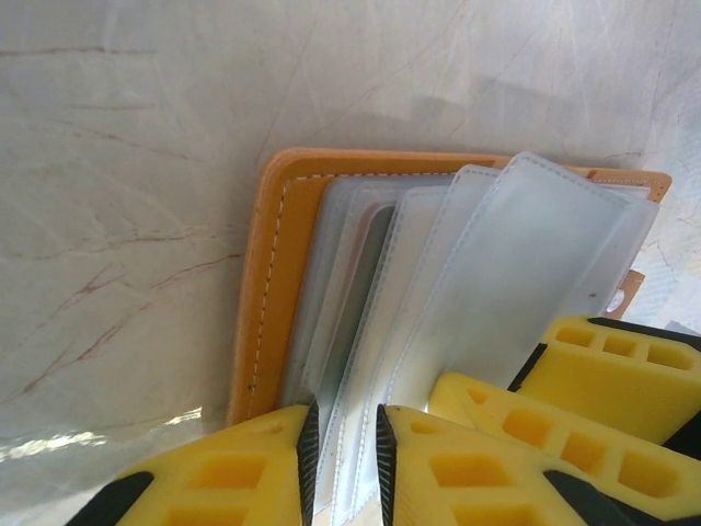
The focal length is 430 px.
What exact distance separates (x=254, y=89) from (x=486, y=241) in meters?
0.060

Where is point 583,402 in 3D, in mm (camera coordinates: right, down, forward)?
(70, 40, 125)

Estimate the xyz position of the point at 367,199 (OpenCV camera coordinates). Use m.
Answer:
(0.004, -0.011, 0.073)

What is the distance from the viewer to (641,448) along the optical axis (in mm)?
90

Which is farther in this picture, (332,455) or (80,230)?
(332,455)

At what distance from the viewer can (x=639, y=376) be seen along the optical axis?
11.4cm

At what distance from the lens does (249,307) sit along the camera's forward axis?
0.073 meters

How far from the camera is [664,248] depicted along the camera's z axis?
224 mm

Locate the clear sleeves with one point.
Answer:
(515, 275)

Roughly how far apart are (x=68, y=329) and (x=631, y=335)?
5.60 inches

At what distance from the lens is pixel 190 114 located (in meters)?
0.060

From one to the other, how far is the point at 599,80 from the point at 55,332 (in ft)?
0.449

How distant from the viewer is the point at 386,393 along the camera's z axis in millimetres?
104

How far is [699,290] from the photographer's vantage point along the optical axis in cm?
33.0

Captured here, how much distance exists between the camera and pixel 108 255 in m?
0.063

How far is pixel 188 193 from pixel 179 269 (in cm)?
1.3

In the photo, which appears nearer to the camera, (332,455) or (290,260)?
(290,260)

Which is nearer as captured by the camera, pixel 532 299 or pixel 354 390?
pixel 354 390
